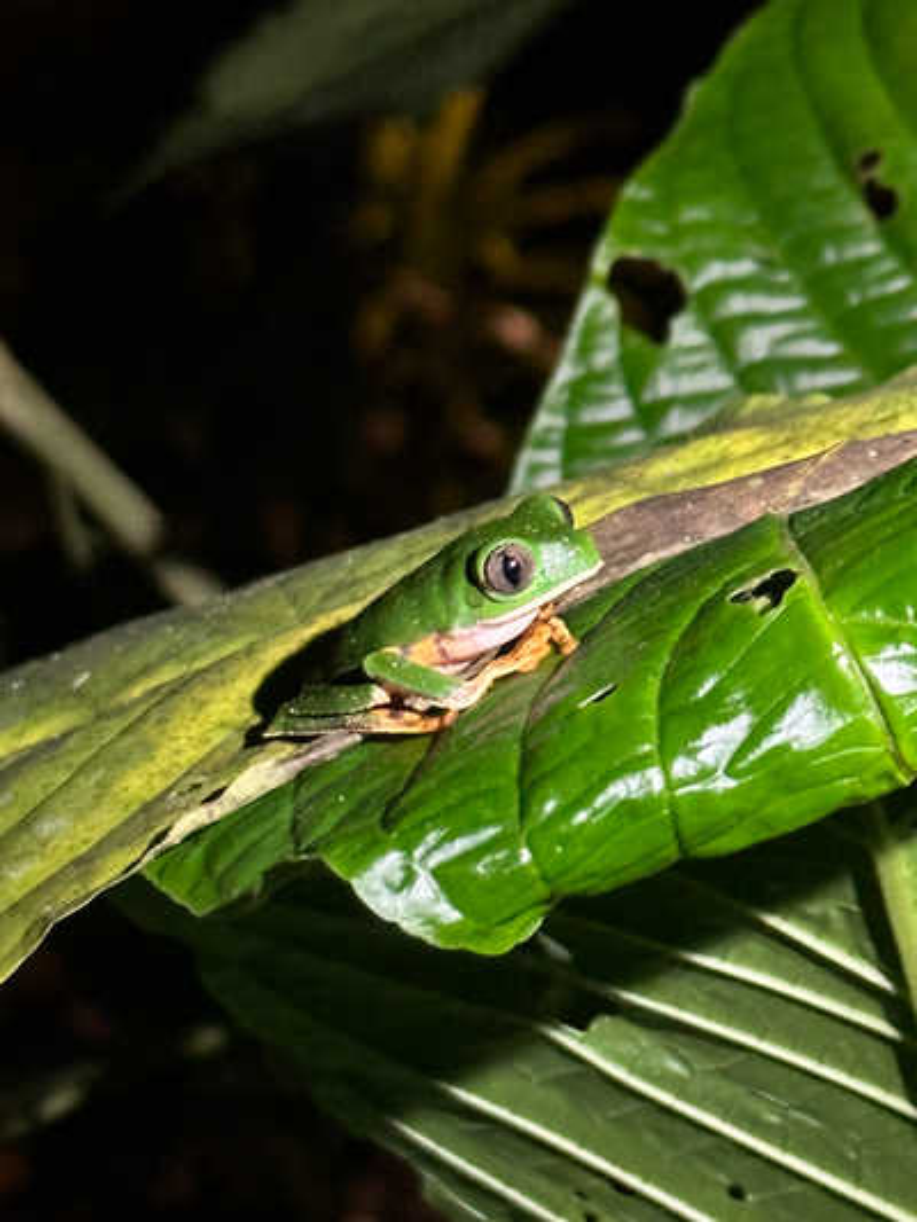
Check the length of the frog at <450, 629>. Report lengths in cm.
4.7 cm or so.
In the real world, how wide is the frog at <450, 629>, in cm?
Just about 1.7 cm.
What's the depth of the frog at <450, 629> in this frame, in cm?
Maybe 32.1 cm.
